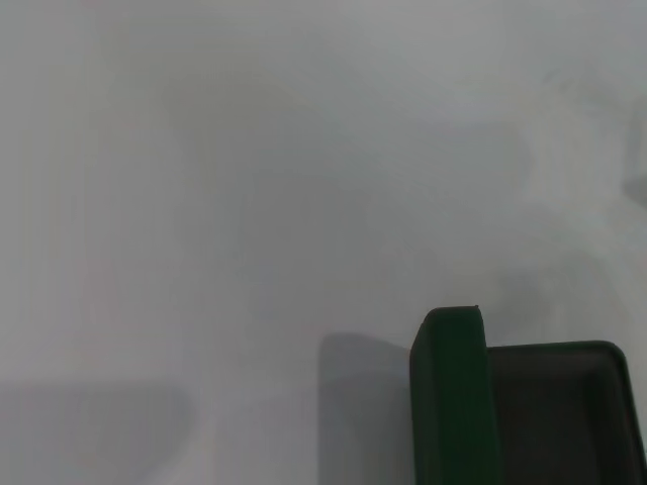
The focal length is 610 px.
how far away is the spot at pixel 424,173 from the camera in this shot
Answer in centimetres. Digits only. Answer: 32.3
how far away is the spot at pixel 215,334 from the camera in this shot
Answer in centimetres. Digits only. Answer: 27.9
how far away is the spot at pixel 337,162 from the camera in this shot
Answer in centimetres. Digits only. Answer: 32.1
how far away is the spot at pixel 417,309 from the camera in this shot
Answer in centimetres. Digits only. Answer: 29.3
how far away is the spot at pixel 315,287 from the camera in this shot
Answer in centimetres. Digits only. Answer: 29.2
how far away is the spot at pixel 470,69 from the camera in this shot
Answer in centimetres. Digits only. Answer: 35.3
